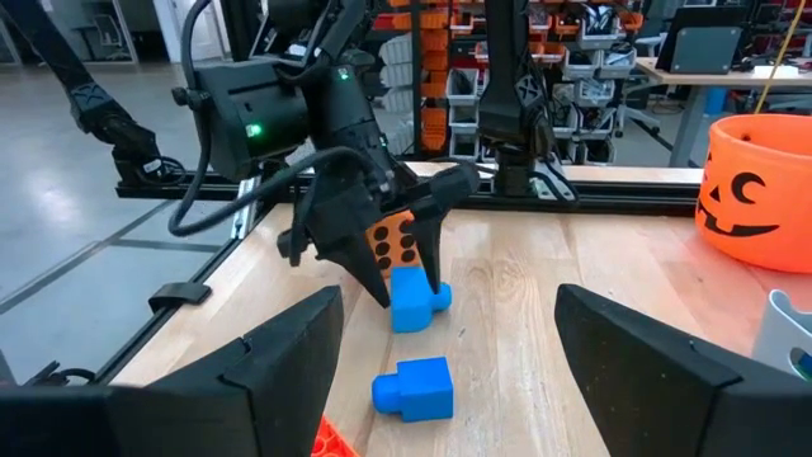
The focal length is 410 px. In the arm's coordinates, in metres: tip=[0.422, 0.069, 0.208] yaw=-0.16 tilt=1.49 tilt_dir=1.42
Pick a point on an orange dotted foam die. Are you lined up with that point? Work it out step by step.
Orange dotted foam die: at (386, 241)
Where the gripper would land if lowered straight down: below the image
Gap right in the image ≈ -0.034 m
Gap up in the image ≈ 0.244 m
Image right, in the arm's axes = (cos(yaw), sin(yaw)) = (cos(-0.16), sin(-0.16)) = (0.987, -0.159)
Image up, in the arm's axes = (-sin(yaw), cos(yaw)) = (0.159, 0.987)
Move = gap right * image right + gap up * image up = -0.034 * (0.987, -0.159) + 0.244 * (0.159, 0.987) = (0.005, 0.246) m
Goal = tip + move = (0.422, 0.069) + (0.005, 0.246) = (0.427, 0.315) m
Length of the move = sqrt(0.005^2 + 0.246^2) = 0.246 m
Lined up (within 0.02 m)? 0.246 >= 0.02, so no
